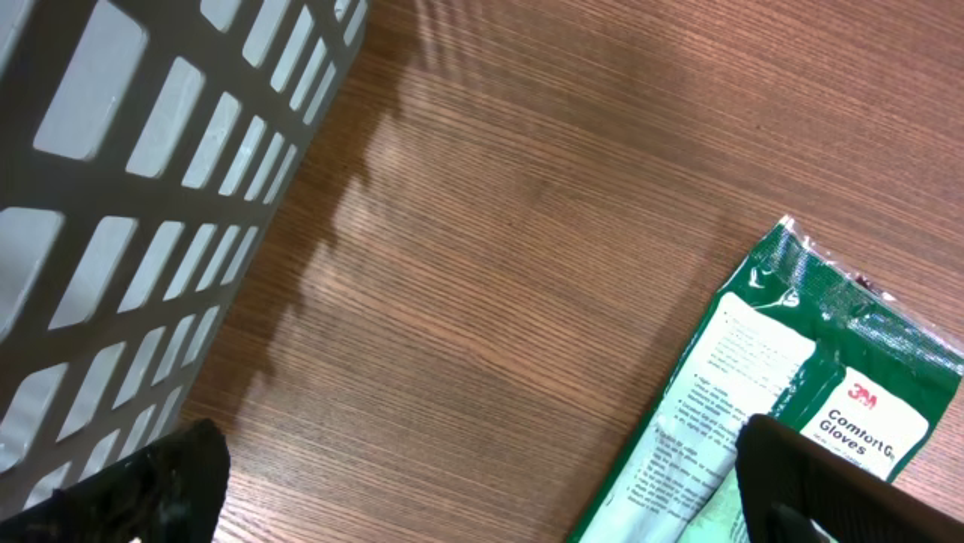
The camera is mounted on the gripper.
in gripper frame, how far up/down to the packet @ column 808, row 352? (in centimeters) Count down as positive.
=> +7.1
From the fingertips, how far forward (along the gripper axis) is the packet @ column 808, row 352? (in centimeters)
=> 13.2
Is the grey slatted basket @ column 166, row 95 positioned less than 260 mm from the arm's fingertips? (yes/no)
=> Yes.
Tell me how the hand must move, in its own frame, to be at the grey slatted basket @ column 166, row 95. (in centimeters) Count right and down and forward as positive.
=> -7.5, -5.9, +5.1
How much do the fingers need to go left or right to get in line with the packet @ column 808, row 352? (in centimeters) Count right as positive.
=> +16.4
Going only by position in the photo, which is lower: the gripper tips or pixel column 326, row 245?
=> The gripper tips.
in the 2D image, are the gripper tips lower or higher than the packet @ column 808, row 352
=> Lower.
